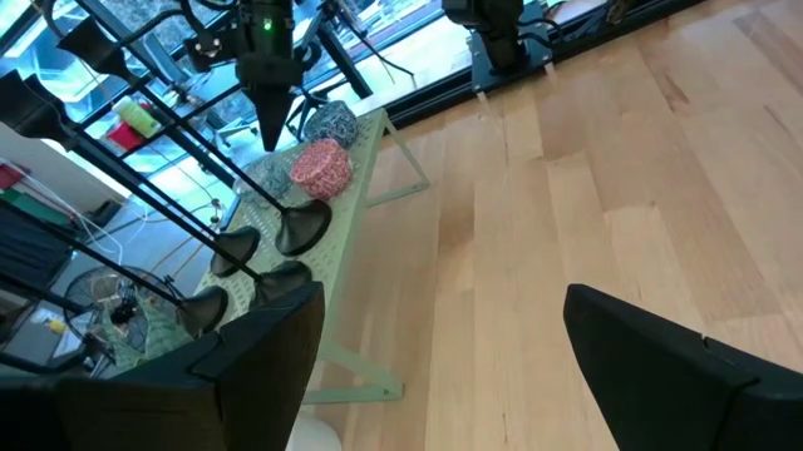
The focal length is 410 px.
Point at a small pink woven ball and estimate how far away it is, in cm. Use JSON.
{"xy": [321, 167], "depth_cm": 40.7}
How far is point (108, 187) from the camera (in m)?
4.073
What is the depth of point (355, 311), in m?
0.512
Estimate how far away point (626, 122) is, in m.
0.472
